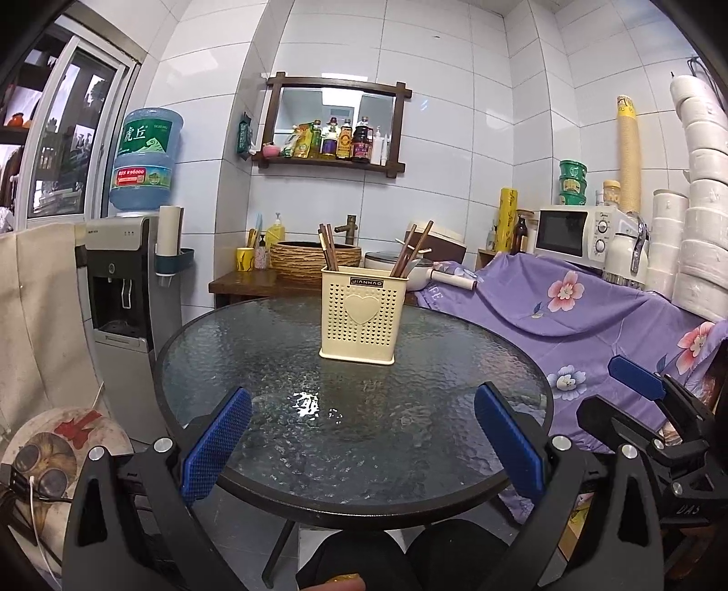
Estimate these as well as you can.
what depth is point (525,207) at
Answer:
129.6 cm.
Depth-wise, point (376,189) or point (249,329): which comes first?
Answer:
Point (249,329).
How far off is point (513,469) from point (489,291)?
Answer:
104.6 cm.
Is point (251,385) nearer to the camera than point (495,252), or the other way round?
Answer:
Point (251,385).
how far away is point (513,469) from the camera in this shot
Answer:
7.1 cm.
